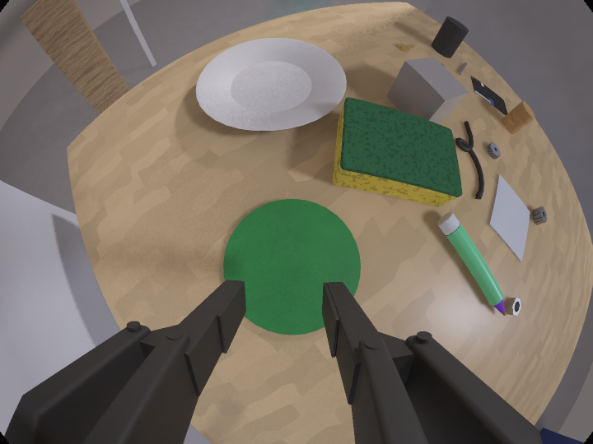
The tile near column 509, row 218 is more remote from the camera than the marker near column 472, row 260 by 3 centimeters.
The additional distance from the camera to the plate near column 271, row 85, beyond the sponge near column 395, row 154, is 5 centimeters.
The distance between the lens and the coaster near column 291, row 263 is 16 centimeters.
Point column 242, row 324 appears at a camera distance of 15 centimeters.
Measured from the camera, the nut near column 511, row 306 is 15 centimeters away.
